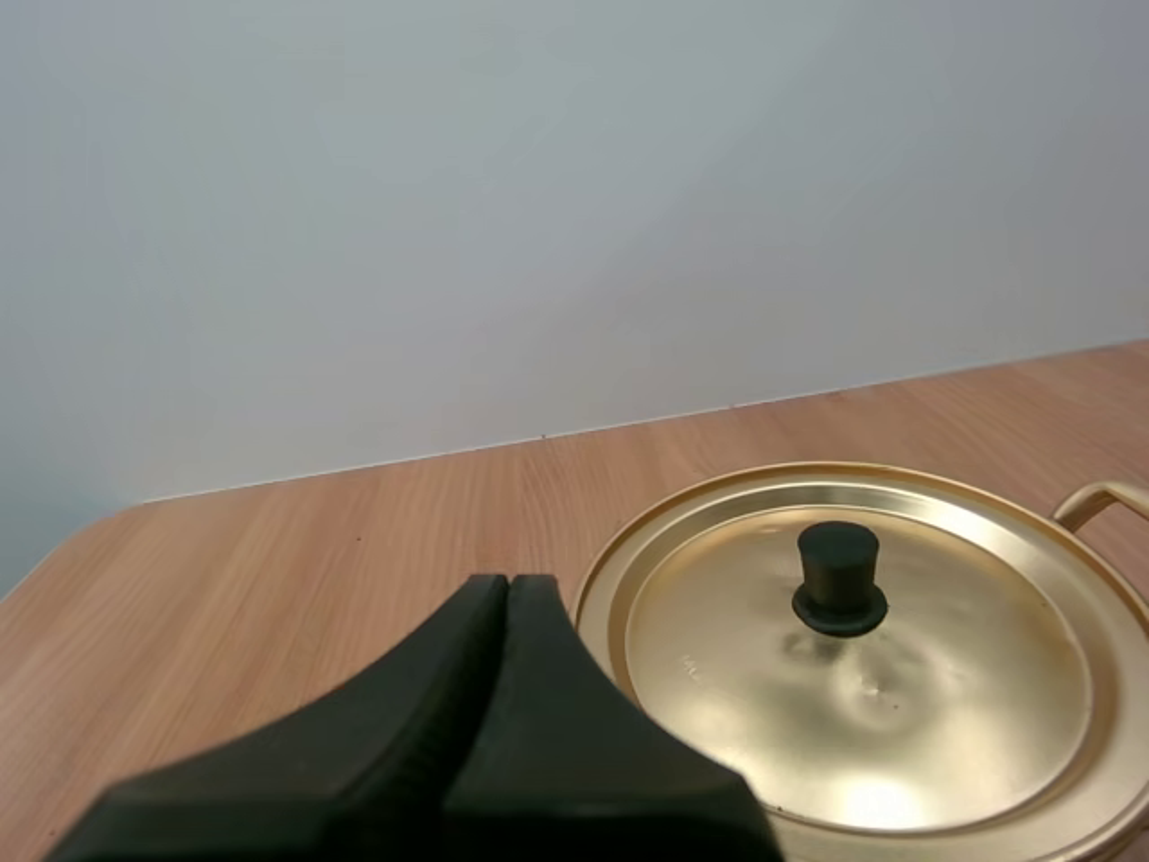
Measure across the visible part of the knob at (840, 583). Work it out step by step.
Physical span: about 3.4 cm
Edges: (840, 521), (840, 636)
Span in pixels = 636 - 521 = 115 px
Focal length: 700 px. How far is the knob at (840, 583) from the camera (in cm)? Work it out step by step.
Distance = focal length * physical span / span in pixels = 700 * 3.4 / 115 = 20.7 cm
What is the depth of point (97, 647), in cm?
36.5
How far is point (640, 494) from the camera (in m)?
0.423
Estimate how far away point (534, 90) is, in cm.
40.2
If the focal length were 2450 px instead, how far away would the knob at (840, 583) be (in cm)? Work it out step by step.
Distance = focal length * physical span / span in pixels = 2450 * 3.4 / 115 = 72.4 cm
